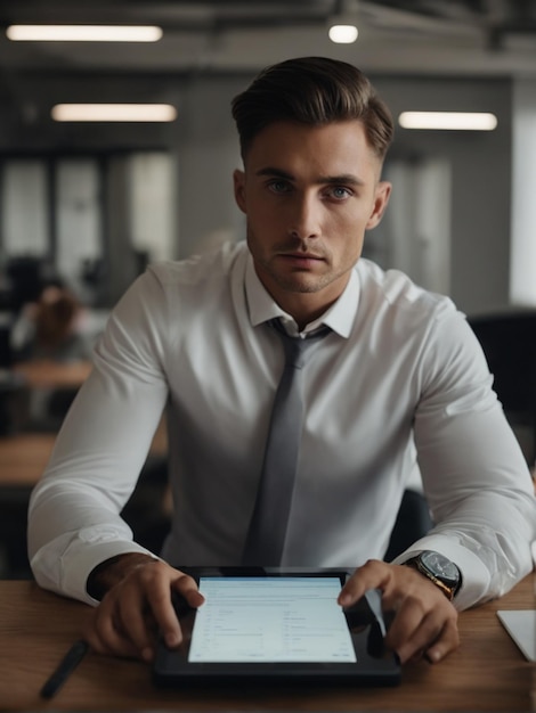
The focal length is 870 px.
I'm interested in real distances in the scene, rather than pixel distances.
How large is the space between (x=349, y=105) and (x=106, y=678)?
100 cm

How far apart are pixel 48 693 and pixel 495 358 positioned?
1.83 m

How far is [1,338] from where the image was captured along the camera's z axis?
12.5ft

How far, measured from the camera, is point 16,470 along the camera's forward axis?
2434 millimetres

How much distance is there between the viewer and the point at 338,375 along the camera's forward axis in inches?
61.8

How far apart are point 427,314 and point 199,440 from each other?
48 centimetres

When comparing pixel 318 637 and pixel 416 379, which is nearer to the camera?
pixel 318 637

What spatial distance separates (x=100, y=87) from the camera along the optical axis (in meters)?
5.74

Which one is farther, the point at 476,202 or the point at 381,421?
the point at 476,202

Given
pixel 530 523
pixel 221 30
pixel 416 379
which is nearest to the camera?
pixel 530 523

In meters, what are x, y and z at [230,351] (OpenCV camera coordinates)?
(-0.07, -0.01, 1.59)

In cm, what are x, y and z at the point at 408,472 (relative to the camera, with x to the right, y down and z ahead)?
(27, 22, 168)

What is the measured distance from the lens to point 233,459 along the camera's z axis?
1.59 m

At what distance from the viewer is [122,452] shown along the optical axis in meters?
1.42

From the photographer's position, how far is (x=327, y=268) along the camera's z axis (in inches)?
57.3

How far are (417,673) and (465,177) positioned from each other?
541cm

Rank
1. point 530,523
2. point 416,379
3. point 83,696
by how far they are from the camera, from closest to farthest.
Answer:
point 83,696
point 530,523
point 416,379

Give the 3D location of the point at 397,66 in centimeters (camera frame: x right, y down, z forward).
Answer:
(85, -190, 567)

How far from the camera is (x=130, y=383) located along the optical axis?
1.49 metres

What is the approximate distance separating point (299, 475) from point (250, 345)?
252 millimetres

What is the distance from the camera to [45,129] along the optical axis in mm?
5801

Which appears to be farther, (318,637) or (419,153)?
(419,153)

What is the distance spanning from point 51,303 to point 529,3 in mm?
3555
